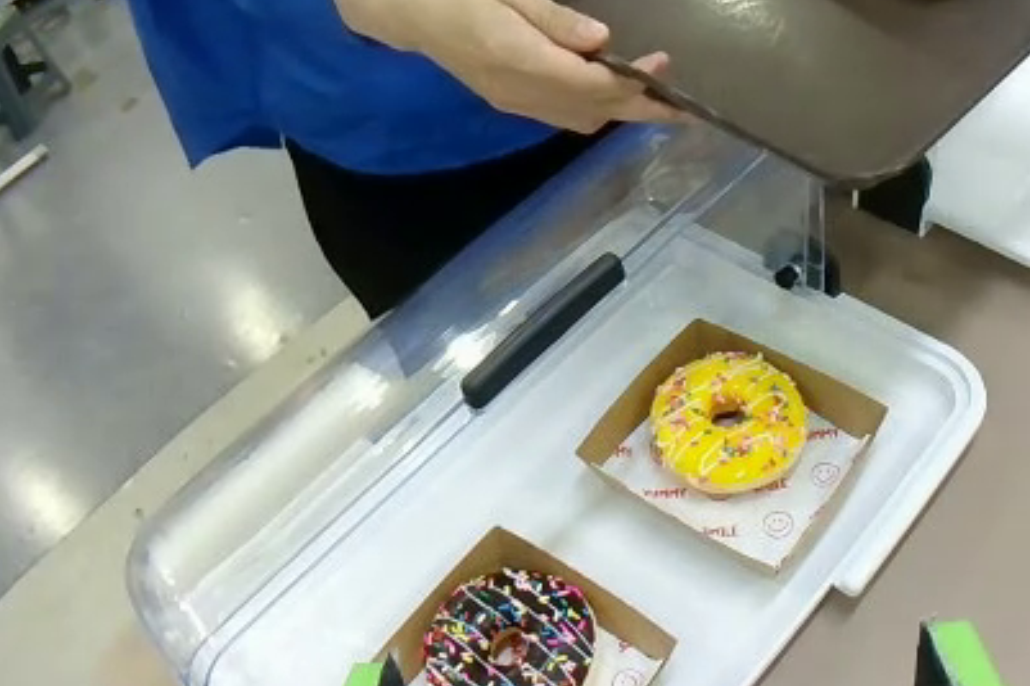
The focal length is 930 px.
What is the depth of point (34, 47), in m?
2.680
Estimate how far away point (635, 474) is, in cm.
54.5
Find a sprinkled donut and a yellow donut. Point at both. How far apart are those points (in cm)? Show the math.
Sprinkled donut: pixel (512, 635), depth ~ 46.6 cm
Yellow donut: pixel (728, 414), depth ~ 55.7 cm
Difference in the image plane ~ 16.3 cm
Depth difference = 55.7 - 46.6 = 9.1 cm
Total distance = sqrt(difference in the image plane**2 + depth difference**2) = sqrt(16.3**2 + 9.1**2) = 18.7 cm
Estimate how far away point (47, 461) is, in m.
1.601
